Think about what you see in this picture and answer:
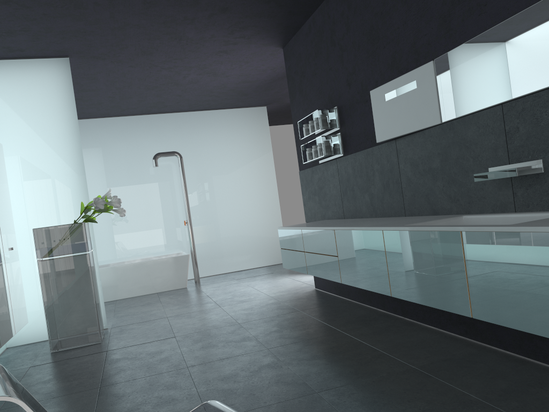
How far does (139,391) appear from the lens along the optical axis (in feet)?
12.9

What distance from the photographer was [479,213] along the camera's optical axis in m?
3.74

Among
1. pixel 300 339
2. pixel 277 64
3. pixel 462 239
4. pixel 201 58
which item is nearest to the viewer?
pixel 462 239

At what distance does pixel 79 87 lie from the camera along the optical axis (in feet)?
26.1

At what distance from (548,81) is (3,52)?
6184 mm

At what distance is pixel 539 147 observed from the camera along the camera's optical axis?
312 centimetres

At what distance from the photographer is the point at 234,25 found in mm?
6226

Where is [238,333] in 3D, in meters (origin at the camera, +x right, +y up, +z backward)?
(-0.40, -1.32, -5.37)

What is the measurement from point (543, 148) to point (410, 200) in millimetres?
1618

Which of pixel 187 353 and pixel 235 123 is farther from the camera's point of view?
pixel 235 123

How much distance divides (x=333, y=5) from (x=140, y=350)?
179 inches

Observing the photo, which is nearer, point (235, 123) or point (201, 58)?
point (201, 58)

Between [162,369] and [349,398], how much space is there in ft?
6.50

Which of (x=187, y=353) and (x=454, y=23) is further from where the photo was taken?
(x=187, y=353)

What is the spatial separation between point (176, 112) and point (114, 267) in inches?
148

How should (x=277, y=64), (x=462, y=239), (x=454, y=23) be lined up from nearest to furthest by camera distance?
(x=462, y=239), (x=454, y=23), (x=277, y=64)

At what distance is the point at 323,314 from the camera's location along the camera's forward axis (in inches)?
226

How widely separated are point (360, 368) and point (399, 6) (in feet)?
10.7

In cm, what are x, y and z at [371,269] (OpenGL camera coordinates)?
(82, -45, -402)

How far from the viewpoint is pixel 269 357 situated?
435 centimetres

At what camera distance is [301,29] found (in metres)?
6.64

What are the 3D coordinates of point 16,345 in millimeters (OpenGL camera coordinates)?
(-3396, -1701, -6253)

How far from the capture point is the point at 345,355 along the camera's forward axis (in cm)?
411
